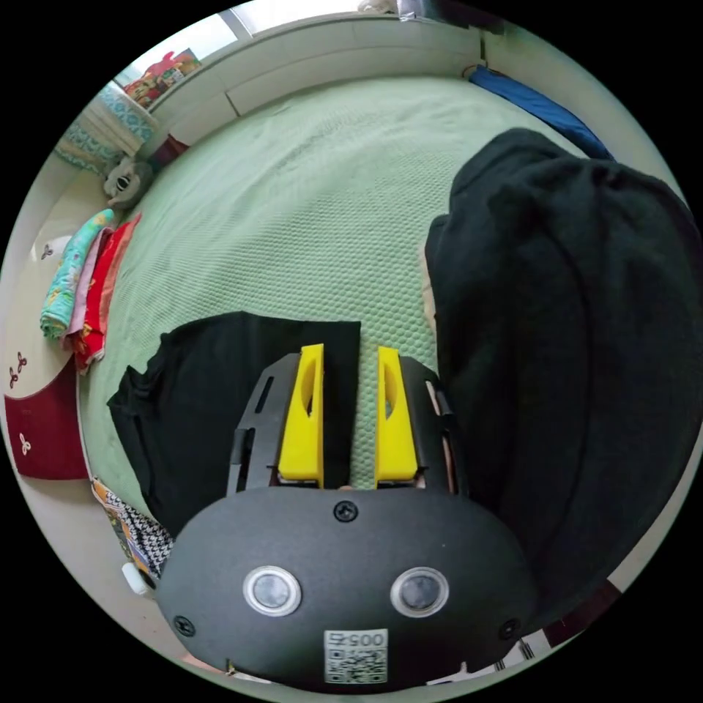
Q: Is the camera closer to the point at x=290, y=225 than to the point at x=422, y=195? True or false?
A: false
Q: Is the camera closer to the point at x=370, y=378 than to the point at x=451, y=526? True or false?
A: false
Q: Is the camera closer to the point at x=204, y=273 than to the point at x=334, y=471? True or false?
A: false
Q: Distance from the point at x=422, y=195 to the point at x=204, y=273? (Unit: millimetres)
A: 317 mm
